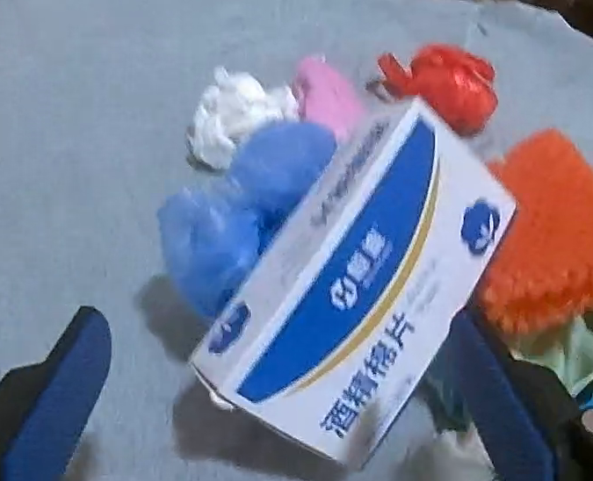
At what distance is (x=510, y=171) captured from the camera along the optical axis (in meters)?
0.229

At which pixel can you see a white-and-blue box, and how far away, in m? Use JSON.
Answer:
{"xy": [346, 280], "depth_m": 0.147}

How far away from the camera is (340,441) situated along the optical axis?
151 millimetres

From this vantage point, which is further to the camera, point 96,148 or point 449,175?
point 96,148

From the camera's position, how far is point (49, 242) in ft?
0.788

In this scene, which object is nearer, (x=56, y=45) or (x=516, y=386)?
(x=516, y=386)

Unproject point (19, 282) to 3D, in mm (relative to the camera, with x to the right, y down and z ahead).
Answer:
(-124, 21, 221)

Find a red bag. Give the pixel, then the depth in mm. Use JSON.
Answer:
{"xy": [447, 82], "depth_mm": 301}

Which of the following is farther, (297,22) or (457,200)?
(297,22)

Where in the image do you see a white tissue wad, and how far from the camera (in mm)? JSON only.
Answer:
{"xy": [229, 118], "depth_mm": 271}

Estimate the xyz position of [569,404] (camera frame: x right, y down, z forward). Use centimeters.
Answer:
(4.6, 2.9, 8.1)

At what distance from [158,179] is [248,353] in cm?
16.3

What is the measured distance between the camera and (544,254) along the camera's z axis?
16.5cm

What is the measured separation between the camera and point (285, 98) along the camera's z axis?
0.288 metres

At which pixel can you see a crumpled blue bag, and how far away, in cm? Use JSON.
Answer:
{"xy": [242, 201], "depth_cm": 18.3}

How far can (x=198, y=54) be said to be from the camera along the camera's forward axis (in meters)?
0.385

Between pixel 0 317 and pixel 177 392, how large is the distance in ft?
0.285

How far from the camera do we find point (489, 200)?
6.58 inches

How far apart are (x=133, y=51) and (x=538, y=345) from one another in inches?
13.88

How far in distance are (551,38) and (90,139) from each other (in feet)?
1.352

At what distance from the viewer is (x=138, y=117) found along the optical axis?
0.320 meters
